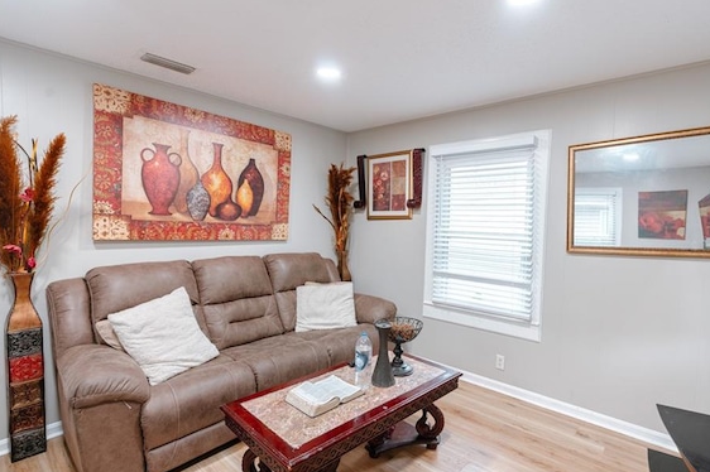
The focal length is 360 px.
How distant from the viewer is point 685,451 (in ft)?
3.16

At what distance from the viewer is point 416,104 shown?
3.10 m

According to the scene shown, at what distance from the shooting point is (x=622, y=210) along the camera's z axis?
7.69ft

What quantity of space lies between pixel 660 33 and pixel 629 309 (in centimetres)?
168

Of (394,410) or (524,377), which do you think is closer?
(394,410)

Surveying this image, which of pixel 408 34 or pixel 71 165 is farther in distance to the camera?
pixel 71 165

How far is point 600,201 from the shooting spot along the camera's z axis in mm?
2432

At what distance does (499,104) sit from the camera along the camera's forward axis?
117 inches

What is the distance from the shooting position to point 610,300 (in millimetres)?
2419

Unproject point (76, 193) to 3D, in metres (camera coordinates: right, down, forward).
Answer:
(-1.84, -0.28, 2.48)

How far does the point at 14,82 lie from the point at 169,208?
3.63 feet

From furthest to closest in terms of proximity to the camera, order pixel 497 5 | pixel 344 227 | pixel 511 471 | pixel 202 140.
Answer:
pixel 344 227
pixel 202 140
pixel 511 471
pixel 497 5

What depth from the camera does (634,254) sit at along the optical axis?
2.32 meters

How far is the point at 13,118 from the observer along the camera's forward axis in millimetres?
2188

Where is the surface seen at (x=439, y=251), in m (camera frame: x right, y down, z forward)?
(0.82, 0.15, 3.41)

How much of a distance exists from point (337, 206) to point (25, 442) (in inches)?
115

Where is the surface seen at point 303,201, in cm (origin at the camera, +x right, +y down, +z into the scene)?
(-53, -37, 386)

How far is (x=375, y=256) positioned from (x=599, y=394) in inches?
90.1

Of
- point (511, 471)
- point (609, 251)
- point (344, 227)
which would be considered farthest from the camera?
point (344, 227)

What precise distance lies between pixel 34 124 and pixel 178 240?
1111mm

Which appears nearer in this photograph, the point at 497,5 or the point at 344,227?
the point at 497,5

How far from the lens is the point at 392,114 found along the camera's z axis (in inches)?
135

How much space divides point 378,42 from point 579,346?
2500 mm
